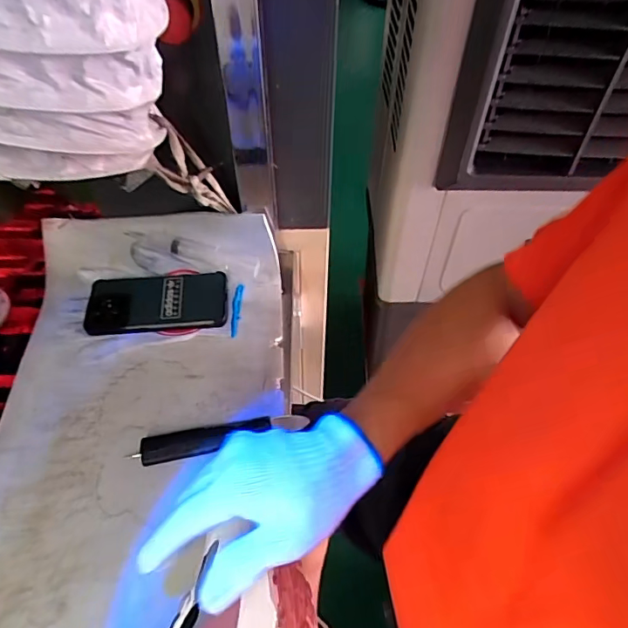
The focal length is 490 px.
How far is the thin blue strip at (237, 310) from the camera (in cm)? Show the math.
Edge pixels: (239, 283), (233, 337)
True size parallel to the image plane ≈ 6.7 cm
Apparent size = √((239 - 233)² + (337 - 283)²) = 54 px
Distance from the camera = focal length × true size / apparent size = 490 × 6.7 / 54 = 60.8 cm
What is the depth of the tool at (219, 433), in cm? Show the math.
Edge pixels: (130, 456), (310, 422)
True size parallel to the image plane ≈ 18.7 cm
Apparent size = √((310 - 130)² + (456 - 422)²) = 183 px
Distance from the camera = focal length × true size / apparent size = 490 × 18.7 / 183 = 50.1 cm
